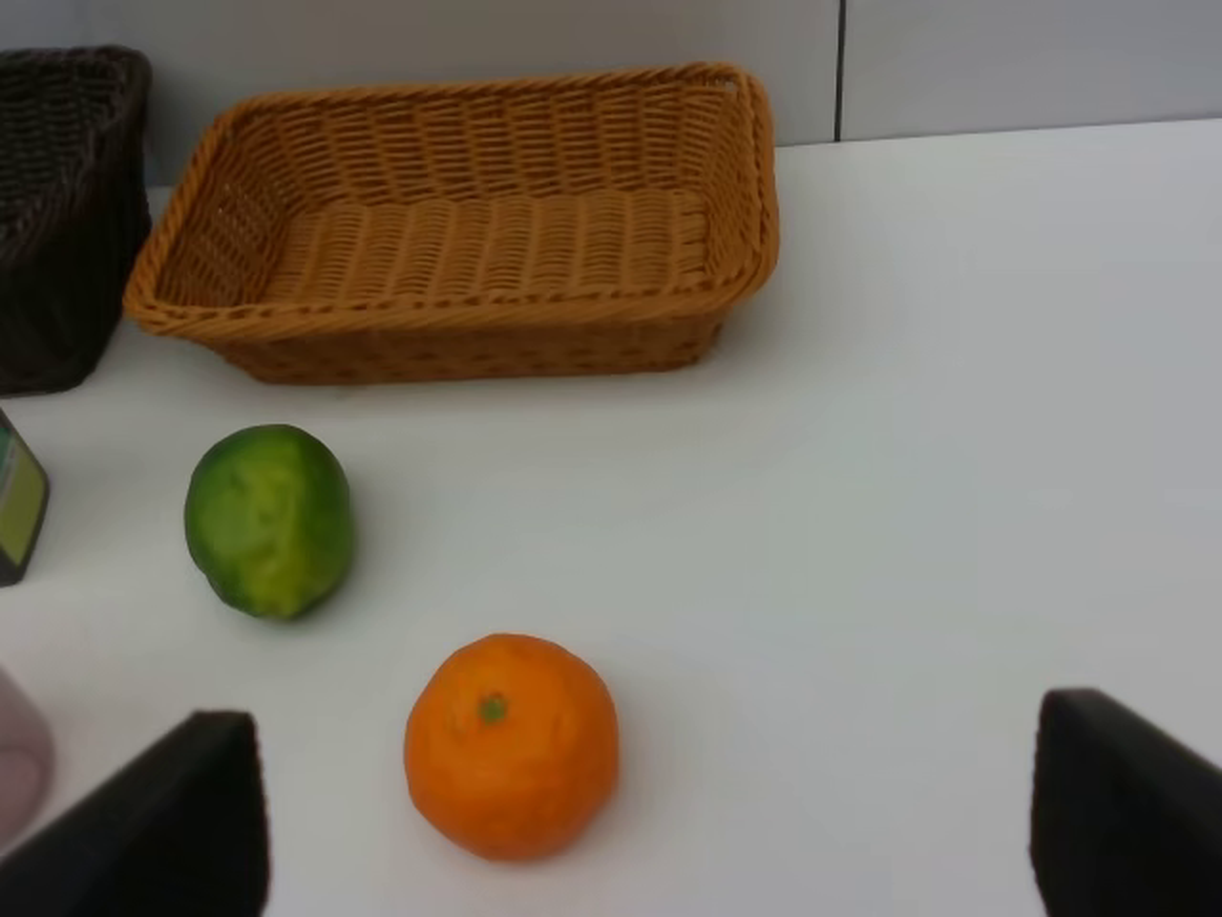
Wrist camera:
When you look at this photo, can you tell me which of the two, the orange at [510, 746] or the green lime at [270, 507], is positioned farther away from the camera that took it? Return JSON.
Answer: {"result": "green lime"}
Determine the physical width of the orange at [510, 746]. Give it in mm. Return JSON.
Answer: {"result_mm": 68}
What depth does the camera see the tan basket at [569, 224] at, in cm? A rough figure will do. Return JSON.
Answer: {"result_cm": 65}
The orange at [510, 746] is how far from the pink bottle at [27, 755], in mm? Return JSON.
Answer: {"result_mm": 188}
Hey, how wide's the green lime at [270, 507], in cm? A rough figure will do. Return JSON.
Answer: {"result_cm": 6}
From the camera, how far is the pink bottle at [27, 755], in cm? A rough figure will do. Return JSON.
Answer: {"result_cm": 42}
